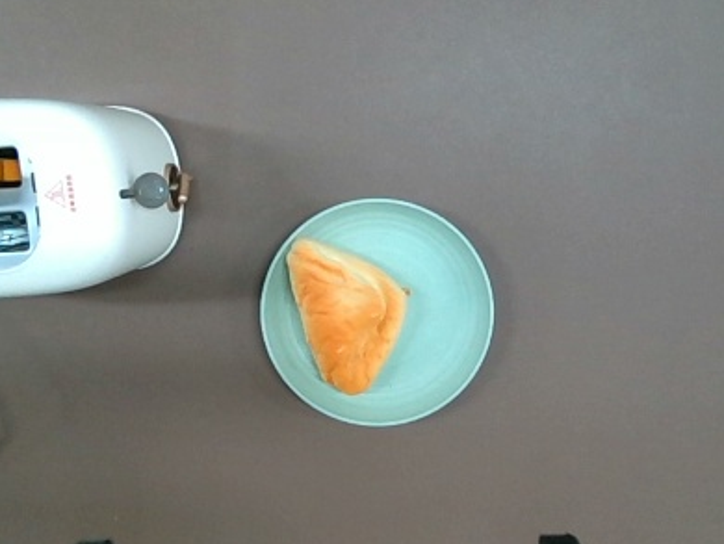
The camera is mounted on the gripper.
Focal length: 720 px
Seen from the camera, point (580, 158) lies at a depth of 61 centimetres.
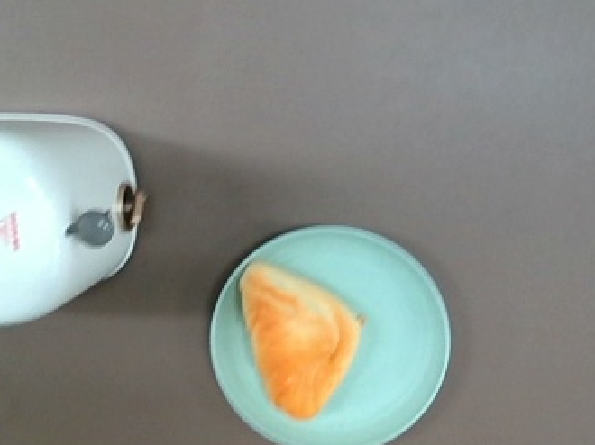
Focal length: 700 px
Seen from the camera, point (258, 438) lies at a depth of 62 centimetres.
